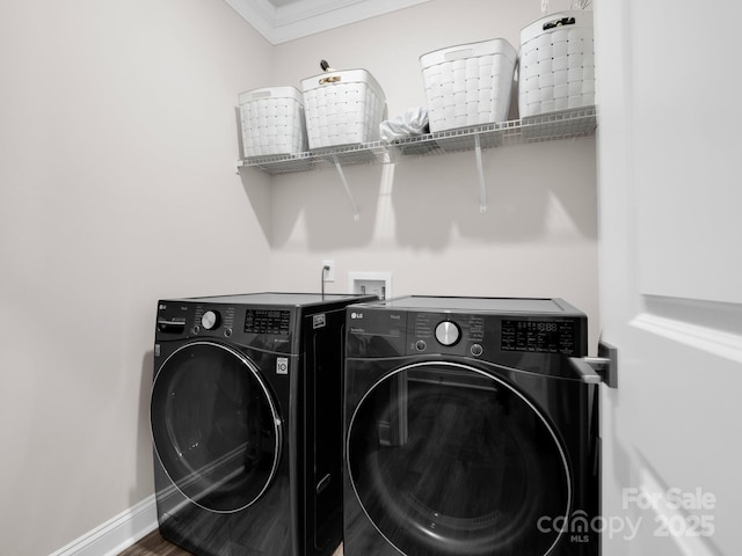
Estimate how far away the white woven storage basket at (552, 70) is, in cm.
130.9
